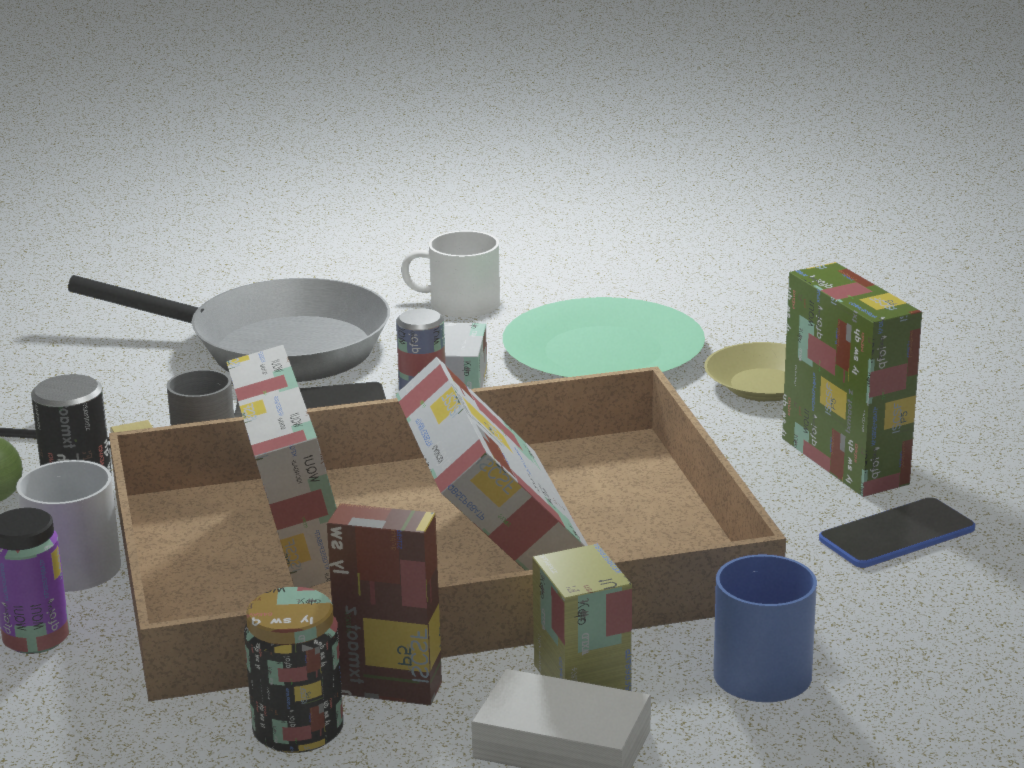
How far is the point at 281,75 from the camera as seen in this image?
11.770 ft

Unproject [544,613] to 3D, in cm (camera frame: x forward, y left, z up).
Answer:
(184.6, -2.9, -20.3)

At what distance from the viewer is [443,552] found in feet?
6.839

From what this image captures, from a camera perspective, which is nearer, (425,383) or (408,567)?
(408,567)

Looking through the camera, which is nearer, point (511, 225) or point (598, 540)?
point (598, 540)

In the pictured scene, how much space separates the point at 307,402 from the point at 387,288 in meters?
0.363

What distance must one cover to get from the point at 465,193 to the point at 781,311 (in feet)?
1.995

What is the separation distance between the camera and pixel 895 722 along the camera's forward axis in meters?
1.809

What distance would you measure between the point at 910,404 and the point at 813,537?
7.10 inches

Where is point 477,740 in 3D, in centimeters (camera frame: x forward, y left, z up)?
(176.2, 2.9, -30.1)

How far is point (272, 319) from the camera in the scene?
8.598ft

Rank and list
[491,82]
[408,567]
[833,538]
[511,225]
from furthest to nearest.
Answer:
[491,82], [511,225], [833,538], [408,567]

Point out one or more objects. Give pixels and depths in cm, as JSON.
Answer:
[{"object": "box", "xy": [560, 724], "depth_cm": 174.9}, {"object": "plate", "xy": [602, 336], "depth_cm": 255.5}]

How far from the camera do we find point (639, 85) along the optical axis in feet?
11.478

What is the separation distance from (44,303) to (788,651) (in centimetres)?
125.9

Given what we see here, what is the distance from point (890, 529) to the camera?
6.889 ft

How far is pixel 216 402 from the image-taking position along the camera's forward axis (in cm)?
222.3

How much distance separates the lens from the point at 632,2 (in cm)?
397.9
